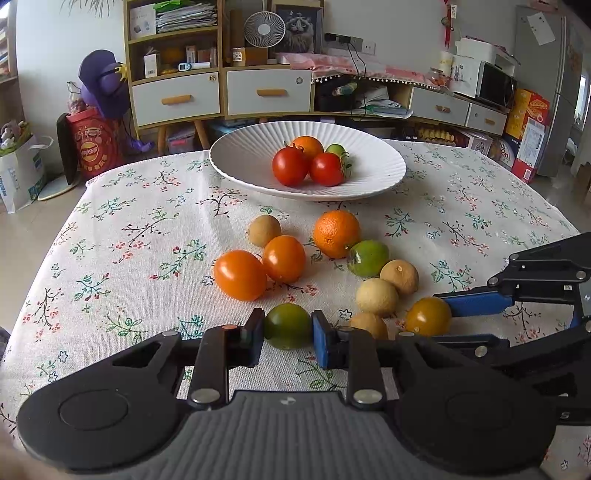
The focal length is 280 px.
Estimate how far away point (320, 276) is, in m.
0.197
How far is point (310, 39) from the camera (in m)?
1.053
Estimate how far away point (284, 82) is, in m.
0.971
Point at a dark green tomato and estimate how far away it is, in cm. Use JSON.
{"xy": [287, 326], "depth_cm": 14.3}
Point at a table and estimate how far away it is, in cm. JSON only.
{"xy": [110, 229], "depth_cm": 23.2}
